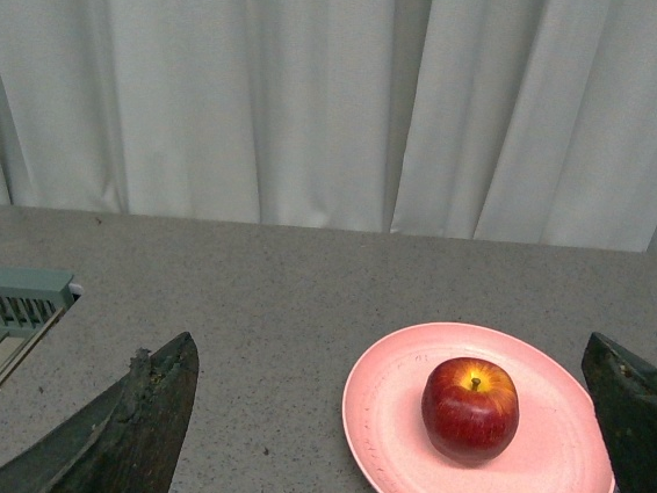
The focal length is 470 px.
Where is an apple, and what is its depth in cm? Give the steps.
Location: (468, 400)
Opposite edges: (470, 357), (470, 464)
Span in the image = 464 − 357 = 107 px
True span ≈ 8.3 cm
Distance from the camera = focal length × true span ÷ span in the image = 470 × 8.3 ÷ 107 = 36.5 cm
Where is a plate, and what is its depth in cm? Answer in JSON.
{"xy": [548, 485], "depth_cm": 37.1}
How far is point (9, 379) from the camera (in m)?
0.442
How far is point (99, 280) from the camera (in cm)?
58.3
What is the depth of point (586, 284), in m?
0.632
